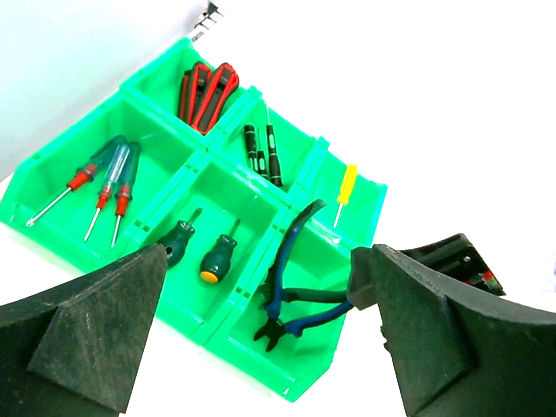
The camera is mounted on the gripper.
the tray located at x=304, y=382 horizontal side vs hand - right
